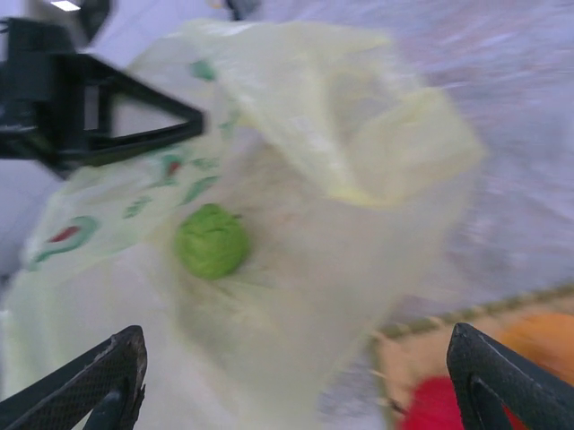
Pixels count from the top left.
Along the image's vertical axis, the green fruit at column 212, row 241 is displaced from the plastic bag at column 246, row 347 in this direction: up.
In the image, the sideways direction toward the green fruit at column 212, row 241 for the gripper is left.
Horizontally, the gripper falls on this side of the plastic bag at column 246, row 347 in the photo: right
